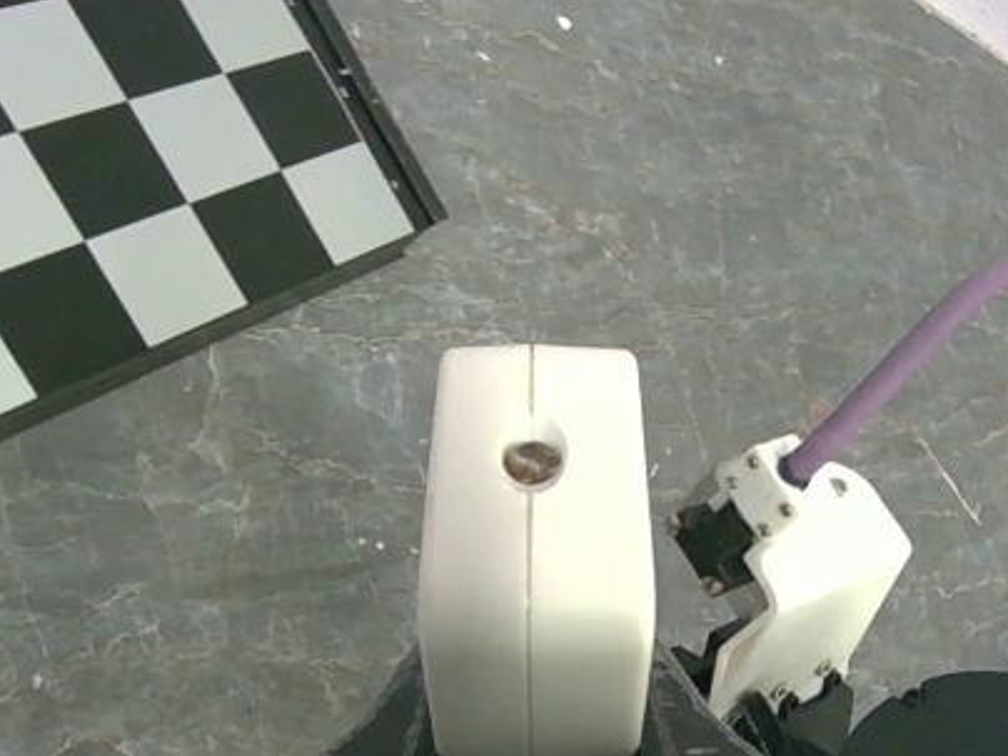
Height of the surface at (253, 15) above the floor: 3.7 cm
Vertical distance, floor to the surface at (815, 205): 0.0 cm
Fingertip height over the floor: 22.6 cm
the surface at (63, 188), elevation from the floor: 3.8 cm
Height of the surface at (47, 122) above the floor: 3.8 cm
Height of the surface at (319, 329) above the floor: 0.0 cm
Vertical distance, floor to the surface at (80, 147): 3.8 cm
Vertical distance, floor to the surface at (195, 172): 3.8 cm
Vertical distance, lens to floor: 35.1 cm
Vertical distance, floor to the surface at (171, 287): 3.8 cm
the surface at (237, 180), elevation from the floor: 3.7 cm
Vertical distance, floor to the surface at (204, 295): 3.8 cm
